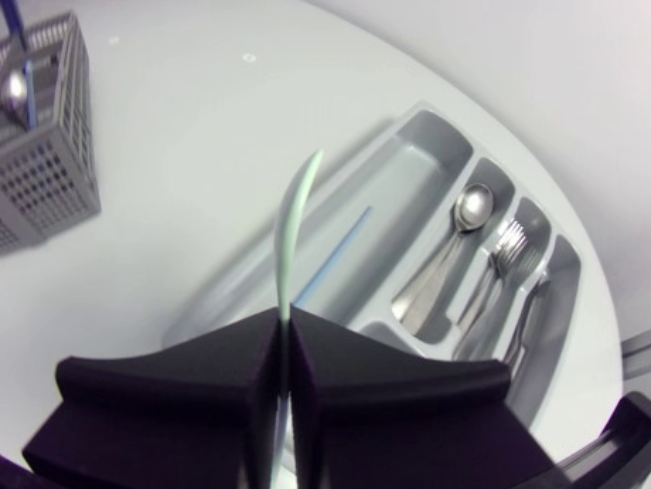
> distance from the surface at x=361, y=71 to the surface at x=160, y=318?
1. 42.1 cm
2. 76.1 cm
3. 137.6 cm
1
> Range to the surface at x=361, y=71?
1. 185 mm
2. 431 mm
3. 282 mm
2
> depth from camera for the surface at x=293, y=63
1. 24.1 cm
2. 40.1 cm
2
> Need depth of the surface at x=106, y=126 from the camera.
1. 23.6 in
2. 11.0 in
2
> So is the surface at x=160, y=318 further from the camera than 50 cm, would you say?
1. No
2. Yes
1
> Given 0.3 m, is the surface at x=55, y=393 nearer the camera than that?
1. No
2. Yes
2
